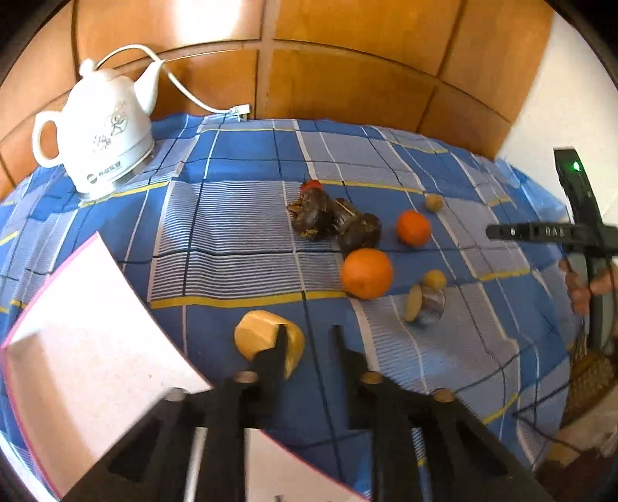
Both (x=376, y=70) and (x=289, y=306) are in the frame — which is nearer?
(x=289, y=306)

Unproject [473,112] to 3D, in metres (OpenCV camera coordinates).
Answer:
(0.451, -0.425, 0.417)

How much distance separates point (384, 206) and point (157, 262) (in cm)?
25.7

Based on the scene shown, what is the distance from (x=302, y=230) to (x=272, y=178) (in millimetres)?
100

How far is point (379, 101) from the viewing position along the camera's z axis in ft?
1.314

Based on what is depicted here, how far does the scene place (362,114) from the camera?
42.5 cm

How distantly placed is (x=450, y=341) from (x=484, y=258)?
0.158 m

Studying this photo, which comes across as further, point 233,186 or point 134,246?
point 233,186

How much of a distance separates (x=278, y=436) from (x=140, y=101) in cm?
39.2

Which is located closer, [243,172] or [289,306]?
[289,306]

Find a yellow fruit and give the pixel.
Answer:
(267, 342)

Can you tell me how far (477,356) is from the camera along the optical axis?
6.83 inches

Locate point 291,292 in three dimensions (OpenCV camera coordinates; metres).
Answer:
(-0.012, 0.018, 0.185)

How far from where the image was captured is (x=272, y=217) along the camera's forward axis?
230 mm

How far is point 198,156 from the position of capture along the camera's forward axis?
27.3 centimetres

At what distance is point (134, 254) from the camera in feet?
0.596

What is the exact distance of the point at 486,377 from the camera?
0.522 feet

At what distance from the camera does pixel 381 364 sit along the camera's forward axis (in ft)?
0.530
